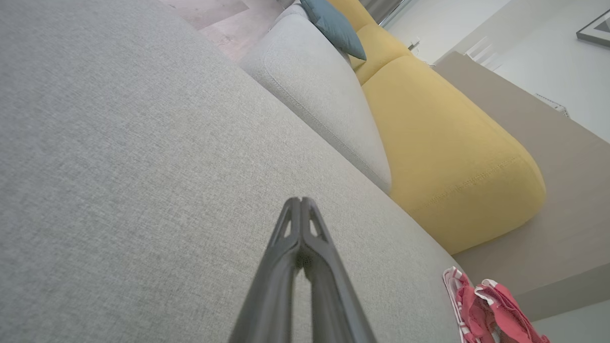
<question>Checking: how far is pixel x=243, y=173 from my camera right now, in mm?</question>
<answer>235 mm</answer>
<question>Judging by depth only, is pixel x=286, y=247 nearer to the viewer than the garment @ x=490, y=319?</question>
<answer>yep</answer>
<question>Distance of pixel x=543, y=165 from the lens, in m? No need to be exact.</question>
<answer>0.83 m</answer>
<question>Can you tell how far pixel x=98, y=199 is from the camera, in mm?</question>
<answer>140 mm</answer>
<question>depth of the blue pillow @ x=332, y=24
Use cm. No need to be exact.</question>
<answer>153 cm</answer>
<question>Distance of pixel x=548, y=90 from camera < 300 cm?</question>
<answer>yep</answer>
